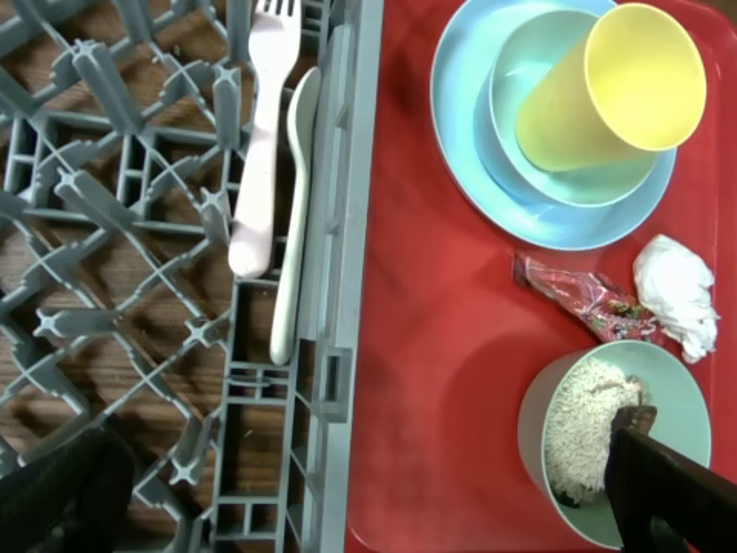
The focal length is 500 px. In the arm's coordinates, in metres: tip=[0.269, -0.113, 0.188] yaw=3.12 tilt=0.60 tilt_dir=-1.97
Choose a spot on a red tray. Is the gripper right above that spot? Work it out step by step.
Red tray: at (462, 337)
Where the gripper would land: (283, 371)
Offset right in the picture ≈ 0.113 m
Offset up in the picture ≈ 0.018 m
Picture right, in the arm's axes = (cos(yaw), sin(yaw)) = (cos(3.12), sin(3.12)) = (-1.000, 0.022)
Picture up, in the arm's axes = (-sin(yaw), cos(yaw)) = (-0.022, -1.000)
Move = offset right * picture right + offset up * picture up = 0.113 * (-1.000, 0.022) + 0.018 * (-0.022, -1.000) = (-0.113, -0.016) m
New position = tip + move = (0.269, -0.113) + (-0.113, -0.016) = (0.156, -0.129) m
Length of the move = sqrt((-0.113)^2 + (-0.016)^2) = 0.114 m
Lined up (within 0.02 m)? 0.114 >= 0.02, so no
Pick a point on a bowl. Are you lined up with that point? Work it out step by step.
Bowl: at (680, 429)
Where the gripper would land: (283, 371)
Offset right in the picture ≈ 0.239 m
Offset up in the picture ≈ -0.037 m
Picture right, in the arm's axes = (cos(yaw), sin(yaw)) = (cos(3.12), sin(3.12)) = (-1.000, 0.022)
Picture up, in the arm's axes = (-sin(yaw), cos(yaw)) = (-0.022, -1.000)
Move = offset right * picture right + offset up * picture up = 0.239 * (-1.000, 0.022) + (-0.037) * (-0.022, -1.000) = (-0.238, 0.042) m
New position = tip + move = (0.269, -0.113) + (-0.238, 0.042) = (0.031, -0.071) m
Length of the move = sqrt((-0.238)^2 + 0.042^2) = 0.242 m
Lined up (within 0.02 m)? 0.242 >= 0.02, so no
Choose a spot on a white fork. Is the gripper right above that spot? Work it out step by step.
White fork: at (274, 37)
Where the gripper would land: (283, 371)
Offset right in the picture ≈ -0.013 m
Offset up in the picture ≈ 0.173 m
Picture right, in the arm's axes = (cos(yaw), sin(yaw)) = (cos(3.12), sin(3.12)) = (-1.000, 0.022)
Picture up, in the arm's axes = (-sin(yaw), cos(yaw)) = (-0.022, -1.000)
Move = offset right * picture right + offset up * picture up = -0.013 * (-1.000, 0.022) + 0.173 * (-0.022, -1.000) = (0.009, -0.173) m
New position = tip + move = (0.269, -0.113) + (0.009, -0.173) = (0.278, -0.286) m
Length of the move = sqrt(0.009^2 + (-0.173)^2) = 0.173 m
Lined up (within 0.02 m)? 0.173 >= 0.02, so no
